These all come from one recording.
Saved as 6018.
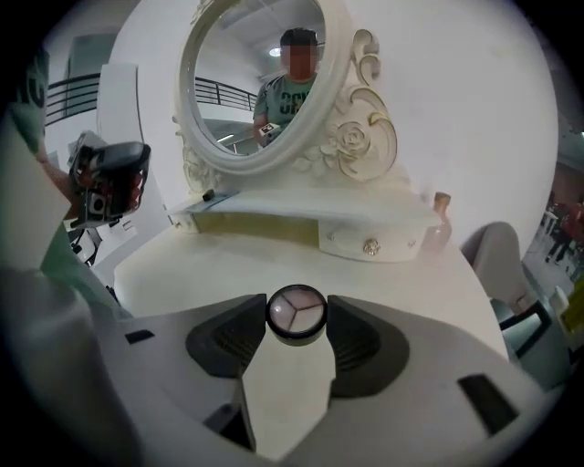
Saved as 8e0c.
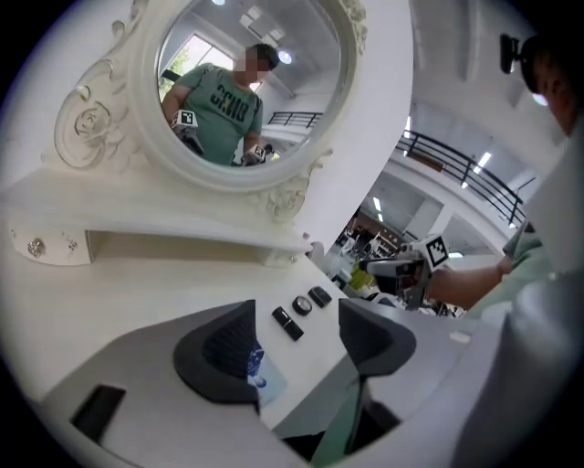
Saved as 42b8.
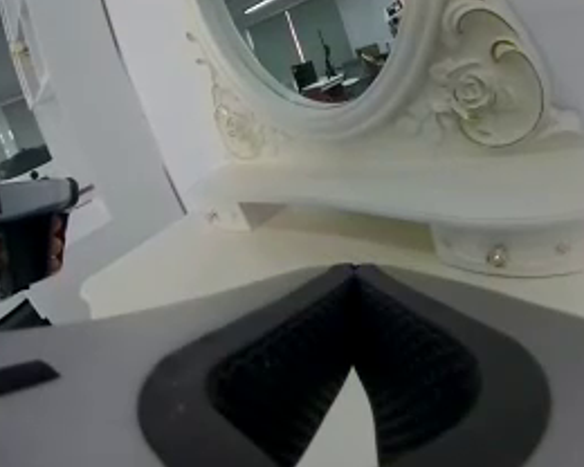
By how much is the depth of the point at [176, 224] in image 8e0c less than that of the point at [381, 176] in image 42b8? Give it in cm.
30.0
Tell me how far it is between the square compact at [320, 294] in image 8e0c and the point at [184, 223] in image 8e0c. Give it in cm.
39.1
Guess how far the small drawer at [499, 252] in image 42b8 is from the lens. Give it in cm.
32.6
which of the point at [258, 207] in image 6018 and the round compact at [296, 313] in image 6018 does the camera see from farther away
point at [258, 207] in image 6018
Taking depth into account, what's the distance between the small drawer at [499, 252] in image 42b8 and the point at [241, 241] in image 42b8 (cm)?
47.2
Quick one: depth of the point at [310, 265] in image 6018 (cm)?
23.1
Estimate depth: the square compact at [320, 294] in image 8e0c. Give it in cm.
39.6
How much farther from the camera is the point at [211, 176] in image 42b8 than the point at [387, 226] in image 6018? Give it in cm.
62.4
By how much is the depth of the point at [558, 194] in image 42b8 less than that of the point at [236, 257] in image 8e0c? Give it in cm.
8.1
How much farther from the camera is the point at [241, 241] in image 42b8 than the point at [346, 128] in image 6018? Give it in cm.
47.4
